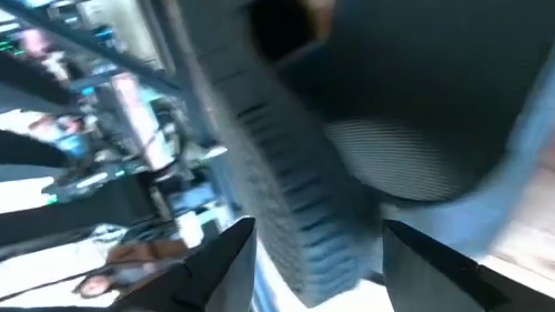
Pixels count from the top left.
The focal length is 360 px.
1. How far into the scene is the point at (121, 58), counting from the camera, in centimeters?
43.7 centimeters.
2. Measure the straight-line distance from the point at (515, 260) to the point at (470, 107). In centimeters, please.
7.4 centimeters.
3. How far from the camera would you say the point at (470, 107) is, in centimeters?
12.0 centimeters.
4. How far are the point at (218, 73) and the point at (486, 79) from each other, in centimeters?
9.6 centimeters.
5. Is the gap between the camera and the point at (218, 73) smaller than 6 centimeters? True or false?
False.
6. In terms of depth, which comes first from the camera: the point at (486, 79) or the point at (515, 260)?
The point at (486, 79).
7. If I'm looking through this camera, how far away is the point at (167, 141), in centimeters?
47.7 centimeters.
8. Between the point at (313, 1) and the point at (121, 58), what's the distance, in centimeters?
31.9 centimeters.
